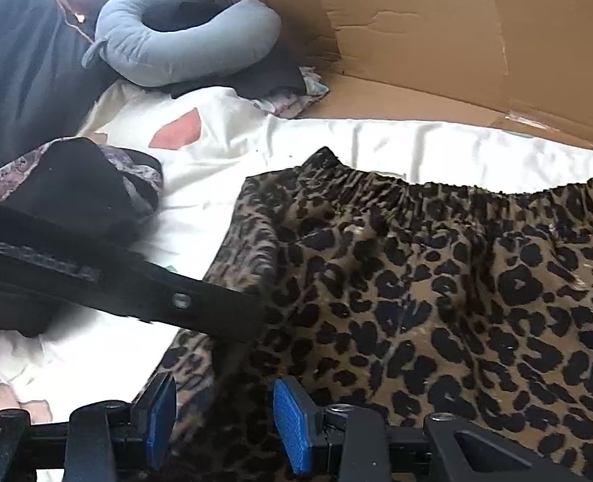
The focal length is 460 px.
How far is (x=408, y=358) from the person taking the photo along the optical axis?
261 millimetres

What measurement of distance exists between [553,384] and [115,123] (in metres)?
0.645

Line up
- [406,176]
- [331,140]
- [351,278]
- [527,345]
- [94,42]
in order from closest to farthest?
[527,345] → [351,278] → [406,176] → [331,140] → [94,42]

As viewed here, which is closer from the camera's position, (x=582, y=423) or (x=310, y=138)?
(x=582, y=423)

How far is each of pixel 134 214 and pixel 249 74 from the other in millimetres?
294

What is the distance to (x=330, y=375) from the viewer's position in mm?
291

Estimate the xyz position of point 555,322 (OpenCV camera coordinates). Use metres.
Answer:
(0.172, 0.049, 0.266)

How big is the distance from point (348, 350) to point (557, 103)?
357 millimetres

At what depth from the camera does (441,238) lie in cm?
31.8

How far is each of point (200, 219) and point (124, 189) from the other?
3.59 inches

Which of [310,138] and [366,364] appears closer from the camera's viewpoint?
[366,364]

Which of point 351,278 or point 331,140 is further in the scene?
point 331,140

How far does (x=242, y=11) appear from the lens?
630 millimetres

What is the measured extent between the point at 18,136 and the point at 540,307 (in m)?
0.707

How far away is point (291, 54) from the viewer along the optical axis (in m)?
0.679

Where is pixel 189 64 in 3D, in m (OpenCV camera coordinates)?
(-0.145, -0.252, 0.609)

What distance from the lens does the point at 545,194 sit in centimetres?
32.4

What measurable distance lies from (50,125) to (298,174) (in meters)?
0.446

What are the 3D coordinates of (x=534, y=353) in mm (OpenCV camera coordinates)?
(155, 68, 262)

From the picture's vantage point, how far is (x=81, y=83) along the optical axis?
0.647 m

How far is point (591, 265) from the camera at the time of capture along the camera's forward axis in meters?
0.281

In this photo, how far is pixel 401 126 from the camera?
19.15 inches

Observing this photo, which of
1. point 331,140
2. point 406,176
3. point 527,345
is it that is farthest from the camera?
point 331,140
